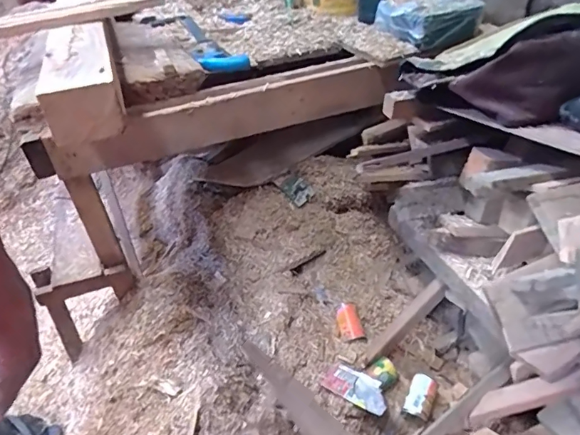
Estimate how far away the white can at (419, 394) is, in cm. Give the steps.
Edges: (428, 376), (414, 416)
True span ≈ 8.4 cm
Span in the image = √((428 − 414)² + (416 − 376)²) = 42 px
Focal length ≈ 460 px
Distance = focal length × true span ÷ span in the image = 460 × 8.4 ÷ 42 = 92.0 cm
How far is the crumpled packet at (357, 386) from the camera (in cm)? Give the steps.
Edges: (322, 376), (386, 408)
True span ≈ 14.4 cm
Span in the image = √((386 − 322)² + (408 − 376)²) = 72 px
Distance = focal length × true span ÷ span in the image = 460 × 14.4 ÷ 72 = 92.0 cm
